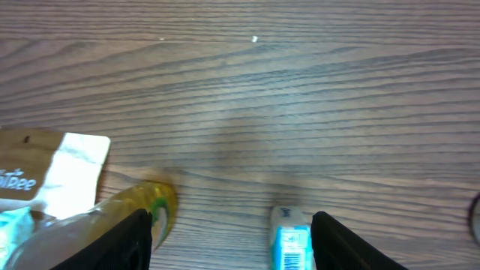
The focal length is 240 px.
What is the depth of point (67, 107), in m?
0.24
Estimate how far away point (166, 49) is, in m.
0.23
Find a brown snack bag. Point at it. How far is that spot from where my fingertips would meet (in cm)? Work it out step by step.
Where the fingertips would meet: pixel (237, 223), depth ≈ 9.5 cm
Brown snack bag: pixel (52, 160), depth ≈ 22.0 cm
Ahead = object depth − fingertip depth = 22.0 − 9.5 = 12.5 cm
Right of the fingertips ≈ -16.9 cm
Down from the fingertips ≈ -1.0 cm
Straight-line distance = √(ahead² + right² + down²) = √(12.5² + (-16.9)² + (-1.0)²) = 21.0 cm
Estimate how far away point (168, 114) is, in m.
0.23
